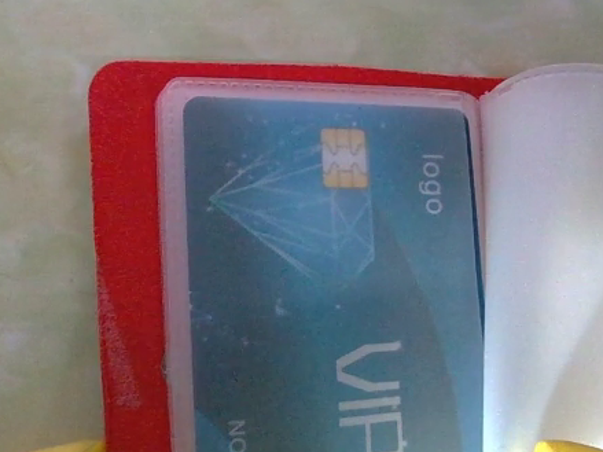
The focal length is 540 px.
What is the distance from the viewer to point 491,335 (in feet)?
0.32

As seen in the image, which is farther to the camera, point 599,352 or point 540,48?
point 540,48

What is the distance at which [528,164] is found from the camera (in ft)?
0.34

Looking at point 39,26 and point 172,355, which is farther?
point 39,26

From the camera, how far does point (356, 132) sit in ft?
0.33

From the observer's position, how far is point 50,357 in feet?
0.32

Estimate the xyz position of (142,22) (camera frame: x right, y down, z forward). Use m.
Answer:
(-0.032, -0.041, 0.112)

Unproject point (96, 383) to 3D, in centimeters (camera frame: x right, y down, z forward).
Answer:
(-3.7, 2.8, 9.6)

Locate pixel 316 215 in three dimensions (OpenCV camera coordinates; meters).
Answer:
(0.003, -0.002, 0.096)

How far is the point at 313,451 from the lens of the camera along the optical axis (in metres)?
0.09

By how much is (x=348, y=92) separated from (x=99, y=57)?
49 millimetres

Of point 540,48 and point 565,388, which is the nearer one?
point 565,388

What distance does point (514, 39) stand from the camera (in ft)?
0.41

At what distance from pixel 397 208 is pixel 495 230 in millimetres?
20

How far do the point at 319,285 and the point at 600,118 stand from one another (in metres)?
0.07

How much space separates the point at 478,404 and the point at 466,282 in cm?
2.2

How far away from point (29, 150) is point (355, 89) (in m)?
0.06

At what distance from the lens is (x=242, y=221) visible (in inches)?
3.70

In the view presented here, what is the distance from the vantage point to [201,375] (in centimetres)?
8.8

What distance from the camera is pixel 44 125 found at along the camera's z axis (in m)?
0.10
